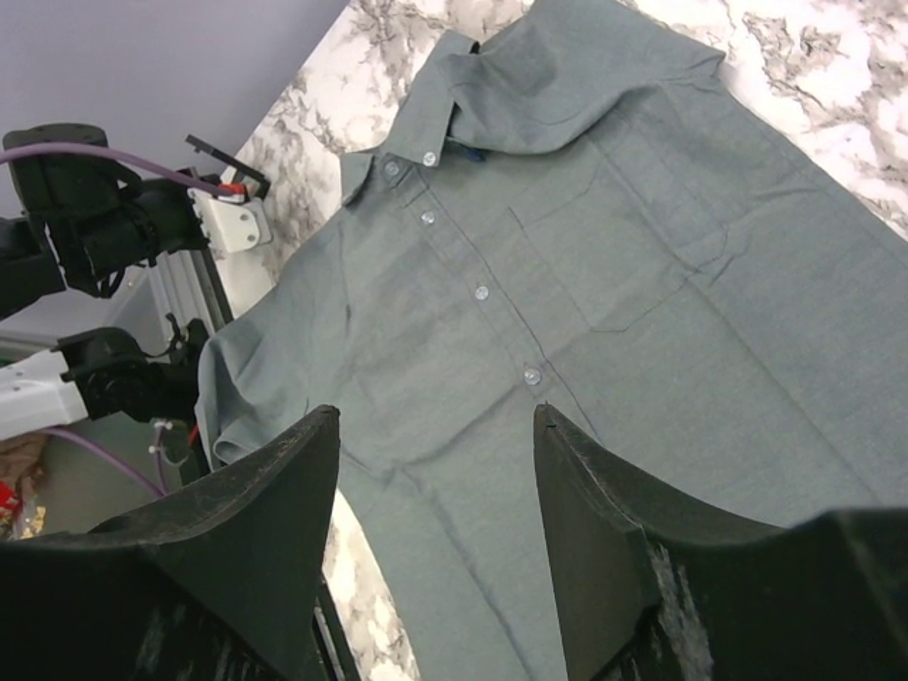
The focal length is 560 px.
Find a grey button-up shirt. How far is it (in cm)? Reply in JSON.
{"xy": [644, 266], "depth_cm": 37.8}
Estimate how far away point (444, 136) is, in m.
0.449
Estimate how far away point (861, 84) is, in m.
0.327
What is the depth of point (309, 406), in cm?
52.2
